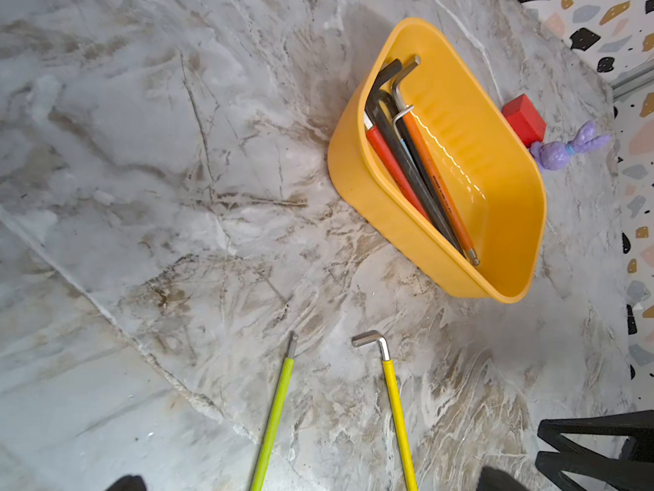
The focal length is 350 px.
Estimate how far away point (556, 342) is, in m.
0.489
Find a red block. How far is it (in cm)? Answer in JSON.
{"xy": [525, 120], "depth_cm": 44.1}
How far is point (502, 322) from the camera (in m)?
0.429
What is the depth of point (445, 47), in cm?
30.8
